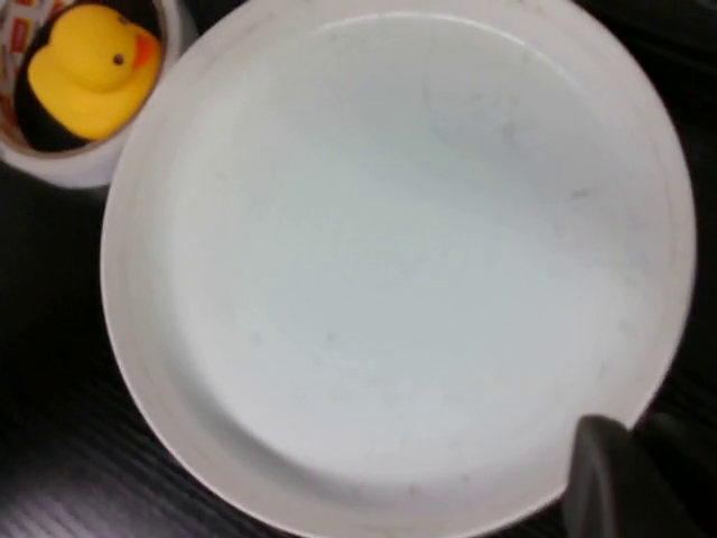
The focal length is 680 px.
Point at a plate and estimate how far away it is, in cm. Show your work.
Pixel: (399, 240)
Opposite edges: (102, 269), (692, 269)
Size in pixels = 692 - 102 = 590 px
Physical size ≈ 20.6 cm
Distance from the camera = focal length · physical size / size in pixels = 680 · 20.6 / 590 = 23.7 cm
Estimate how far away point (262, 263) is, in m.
0.251
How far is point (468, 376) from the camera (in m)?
0.231
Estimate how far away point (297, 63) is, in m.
0.257
